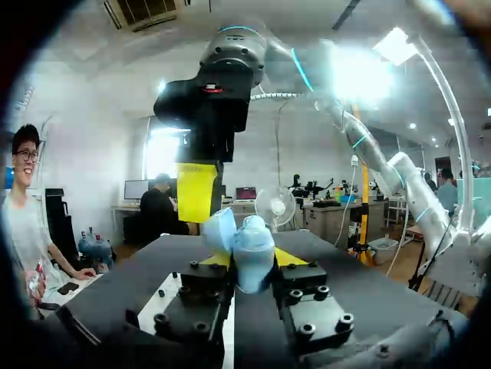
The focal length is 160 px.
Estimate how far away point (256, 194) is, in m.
2.641
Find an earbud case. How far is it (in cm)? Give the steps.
Pixel: (243, 247)
Endpoints: (232, 254), (274, 254)
Size in pixels = 274 − 232 = 42 px
Physical size ≈ 2.2 cm
Depth = focal length × physical size ÷ size in pixels = 160 × 2.2 ÷ 42 = 8.4 cm
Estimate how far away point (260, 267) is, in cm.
7.7
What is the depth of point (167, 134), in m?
2.741
